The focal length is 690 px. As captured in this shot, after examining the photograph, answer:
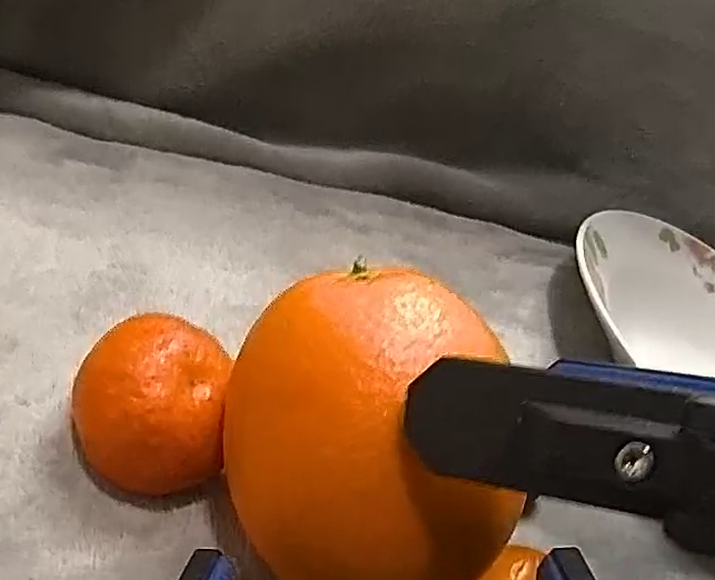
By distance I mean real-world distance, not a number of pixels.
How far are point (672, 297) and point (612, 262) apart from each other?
47 millimetres

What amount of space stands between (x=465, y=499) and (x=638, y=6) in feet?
0.748

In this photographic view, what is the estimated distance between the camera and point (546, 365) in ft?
0.806

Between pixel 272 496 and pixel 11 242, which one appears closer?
pixel 272 496

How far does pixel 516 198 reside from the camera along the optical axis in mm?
321

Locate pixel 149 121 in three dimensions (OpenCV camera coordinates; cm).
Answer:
(-8.2, -6.8, 25.6)

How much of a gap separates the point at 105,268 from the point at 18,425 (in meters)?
0.062

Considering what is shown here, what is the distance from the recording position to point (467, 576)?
12.2 cm

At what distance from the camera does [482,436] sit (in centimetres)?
9.8

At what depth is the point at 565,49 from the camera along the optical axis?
26.3 cm

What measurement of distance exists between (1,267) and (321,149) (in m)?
0.148

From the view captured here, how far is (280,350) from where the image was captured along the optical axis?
0.122 metres

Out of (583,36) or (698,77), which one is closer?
(583,36)

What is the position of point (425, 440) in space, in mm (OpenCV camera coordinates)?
(11, 23, 104)

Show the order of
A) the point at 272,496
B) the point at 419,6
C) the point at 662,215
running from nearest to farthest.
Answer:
the point at 272,496 < the point at 419,6 < the point at 662,215

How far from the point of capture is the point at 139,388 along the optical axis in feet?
0.445

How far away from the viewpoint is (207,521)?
0.148 metres

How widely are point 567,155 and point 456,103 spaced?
0.069 m

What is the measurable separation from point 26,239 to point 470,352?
0.140 metres

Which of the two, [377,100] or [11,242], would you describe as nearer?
[11,242]

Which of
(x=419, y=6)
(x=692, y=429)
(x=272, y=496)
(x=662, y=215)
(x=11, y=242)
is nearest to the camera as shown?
(x=692, y=429)

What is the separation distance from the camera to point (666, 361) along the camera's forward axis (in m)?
0.278

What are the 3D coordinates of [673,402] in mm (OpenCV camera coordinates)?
(41, 14, 81)
